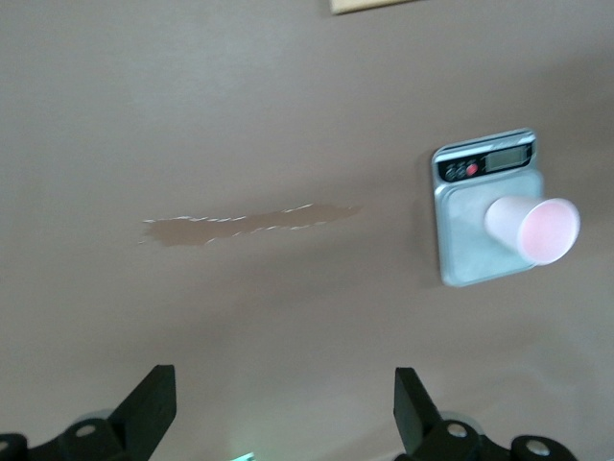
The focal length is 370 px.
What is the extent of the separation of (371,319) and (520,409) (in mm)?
355

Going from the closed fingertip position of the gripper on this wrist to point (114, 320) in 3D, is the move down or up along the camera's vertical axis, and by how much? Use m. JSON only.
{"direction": "down", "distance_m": 0.054}

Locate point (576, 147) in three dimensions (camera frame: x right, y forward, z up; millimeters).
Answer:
(380, 526, 125)

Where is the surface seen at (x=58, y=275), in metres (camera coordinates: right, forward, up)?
(-0.323, 0.473, -0.052)

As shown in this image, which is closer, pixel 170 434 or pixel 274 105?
pixel 274 105

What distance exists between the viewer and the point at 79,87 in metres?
0.416

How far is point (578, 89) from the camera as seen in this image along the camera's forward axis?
0.502 meters

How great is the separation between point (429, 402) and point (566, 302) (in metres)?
0.620

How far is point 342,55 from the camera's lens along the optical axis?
0.446 metres

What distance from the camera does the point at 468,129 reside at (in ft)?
1.625

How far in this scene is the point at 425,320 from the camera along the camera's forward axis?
574mm

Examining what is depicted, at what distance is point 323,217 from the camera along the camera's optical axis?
50.2cm

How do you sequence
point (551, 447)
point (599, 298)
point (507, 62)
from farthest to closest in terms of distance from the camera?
point (599, 298) > point (507, 62) > point (551, 447)

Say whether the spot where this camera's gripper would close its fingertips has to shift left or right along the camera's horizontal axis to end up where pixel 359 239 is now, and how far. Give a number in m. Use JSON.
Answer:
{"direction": "right", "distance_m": 0.079}

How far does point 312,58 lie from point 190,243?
0.277 meters

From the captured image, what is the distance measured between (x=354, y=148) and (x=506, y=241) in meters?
0.224

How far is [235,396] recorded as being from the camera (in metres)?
0.565

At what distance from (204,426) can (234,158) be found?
41.4 cm

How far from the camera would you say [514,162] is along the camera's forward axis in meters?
0.497

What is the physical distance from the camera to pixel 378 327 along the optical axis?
1.857 ft

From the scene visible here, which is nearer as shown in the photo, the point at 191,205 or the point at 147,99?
the point at 147,99

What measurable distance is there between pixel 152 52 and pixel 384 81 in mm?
275

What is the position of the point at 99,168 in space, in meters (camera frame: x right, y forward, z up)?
(-0.253, 0.443, 0.079)

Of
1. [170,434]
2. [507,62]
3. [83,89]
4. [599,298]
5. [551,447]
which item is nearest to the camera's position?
[551,447]

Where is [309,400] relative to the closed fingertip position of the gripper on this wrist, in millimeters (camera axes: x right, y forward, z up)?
(9, 423, -201)

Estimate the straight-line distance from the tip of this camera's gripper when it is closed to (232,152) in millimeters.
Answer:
350

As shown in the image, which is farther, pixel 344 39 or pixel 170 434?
pixel 170 434
